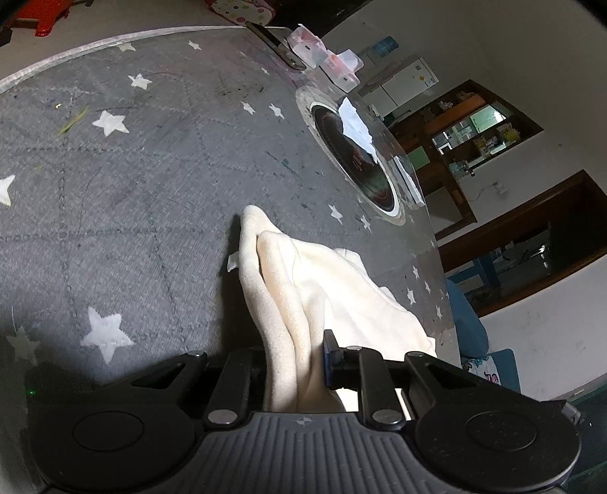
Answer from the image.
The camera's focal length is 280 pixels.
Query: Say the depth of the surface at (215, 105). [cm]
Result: Estimated at 23 cm.
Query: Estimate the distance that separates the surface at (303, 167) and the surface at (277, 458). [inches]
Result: My estimate is 11 in.
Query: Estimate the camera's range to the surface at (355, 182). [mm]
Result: Its depth is about 415 mm.
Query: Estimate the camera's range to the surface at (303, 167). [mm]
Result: Roughly 298 mm.
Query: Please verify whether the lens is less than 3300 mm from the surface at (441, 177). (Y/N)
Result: Y
